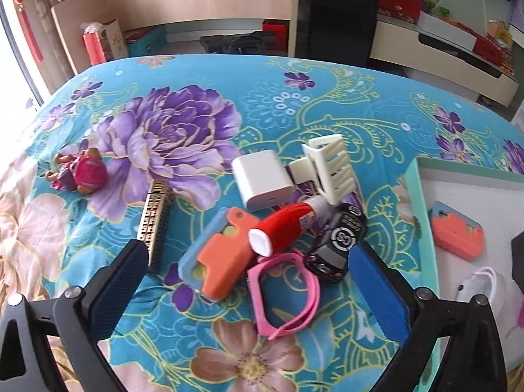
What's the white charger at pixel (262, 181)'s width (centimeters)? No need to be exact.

4 centimeters

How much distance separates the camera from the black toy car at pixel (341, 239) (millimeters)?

149 millimeters

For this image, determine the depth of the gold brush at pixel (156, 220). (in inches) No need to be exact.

7 inches

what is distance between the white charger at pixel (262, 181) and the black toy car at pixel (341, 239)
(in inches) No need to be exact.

3 inches

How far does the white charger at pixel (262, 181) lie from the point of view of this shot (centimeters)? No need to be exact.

19 centimeters

